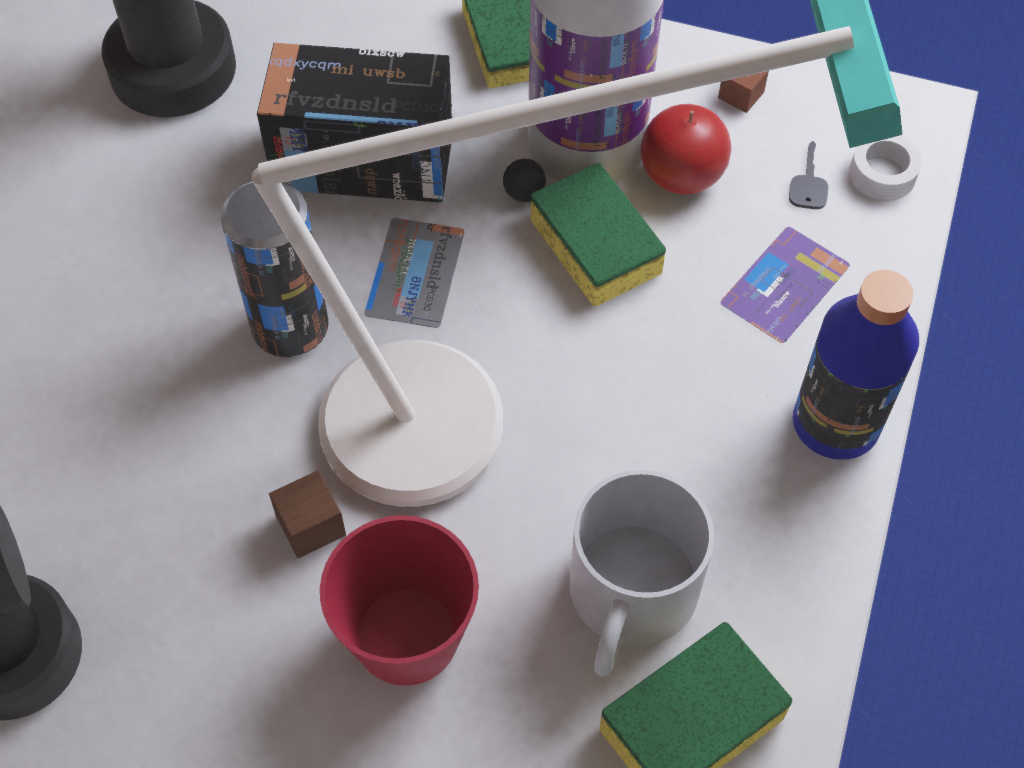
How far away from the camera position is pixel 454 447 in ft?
3.16

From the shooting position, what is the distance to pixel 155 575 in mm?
937

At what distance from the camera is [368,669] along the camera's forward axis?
88.8cm

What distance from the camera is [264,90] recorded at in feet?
3.38

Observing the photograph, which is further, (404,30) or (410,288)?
(404,30)

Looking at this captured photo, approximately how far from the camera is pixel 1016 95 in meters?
2.02

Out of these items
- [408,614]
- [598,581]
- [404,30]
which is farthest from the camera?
[404,30]

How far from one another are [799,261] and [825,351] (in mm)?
173

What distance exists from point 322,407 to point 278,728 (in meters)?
0.21

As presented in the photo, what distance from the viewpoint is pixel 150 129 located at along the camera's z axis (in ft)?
3.67

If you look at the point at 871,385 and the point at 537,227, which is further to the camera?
the point at 537,227

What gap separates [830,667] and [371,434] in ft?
1.06

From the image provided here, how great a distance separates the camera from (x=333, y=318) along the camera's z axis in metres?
1.03

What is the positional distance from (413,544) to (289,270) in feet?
0.62

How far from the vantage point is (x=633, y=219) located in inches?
40.97

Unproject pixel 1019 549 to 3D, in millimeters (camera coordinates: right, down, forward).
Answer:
(571, 186, 1684)

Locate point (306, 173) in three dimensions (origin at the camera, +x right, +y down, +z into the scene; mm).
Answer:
(-102, -105, 746)
